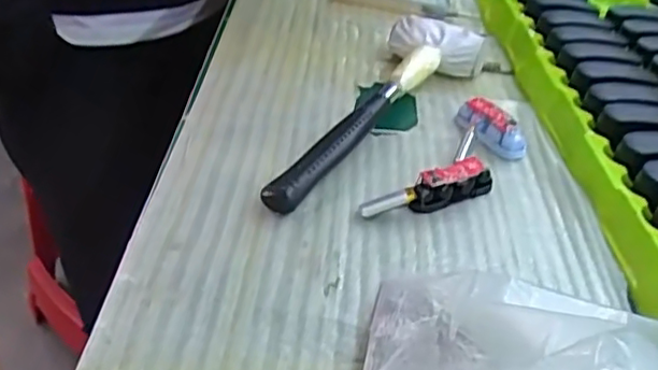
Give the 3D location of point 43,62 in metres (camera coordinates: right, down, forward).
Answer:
(-0.319, -0.136, 0.734)

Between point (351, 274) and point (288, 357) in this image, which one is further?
point (351, 274)

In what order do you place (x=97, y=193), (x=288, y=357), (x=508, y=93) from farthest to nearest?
1. (x=97, y=193)
2. (x=508, y=93)
3. (x=288, y=357)

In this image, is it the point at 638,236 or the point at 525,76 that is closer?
the point at 638,236

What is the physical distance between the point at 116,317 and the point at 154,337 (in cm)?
2.4

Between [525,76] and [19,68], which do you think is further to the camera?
[19,68]

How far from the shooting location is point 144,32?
78.0 centimetres

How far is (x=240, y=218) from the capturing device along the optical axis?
392mm

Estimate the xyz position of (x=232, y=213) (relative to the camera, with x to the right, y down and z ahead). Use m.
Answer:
(-0.058, 0.017, 0.393)

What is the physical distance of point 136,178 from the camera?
67.6 centimetres

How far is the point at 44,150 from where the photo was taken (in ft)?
2.37

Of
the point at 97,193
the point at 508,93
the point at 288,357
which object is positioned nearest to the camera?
the point at 288,357

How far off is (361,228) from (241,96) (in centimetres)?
17.1

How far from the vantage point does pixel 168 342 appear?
0.32 meters

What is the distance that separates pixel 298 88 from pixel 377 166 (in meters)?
0.11

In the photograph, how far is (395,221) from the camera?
39.6 centimetres

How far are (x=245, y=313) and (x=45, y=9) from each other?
1.838 ft

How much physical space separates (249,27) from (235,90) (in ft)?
0.36

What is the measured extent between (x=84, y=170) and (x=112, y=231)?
0.07 m

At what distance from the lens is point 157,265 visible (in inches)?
14.03

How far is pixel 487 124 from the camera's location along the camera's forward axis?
458 millimetres

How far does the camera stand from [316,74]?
0.52 m

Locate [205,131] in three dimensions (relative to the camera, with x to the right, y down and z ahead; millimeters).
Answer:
(-85, -37, 454)
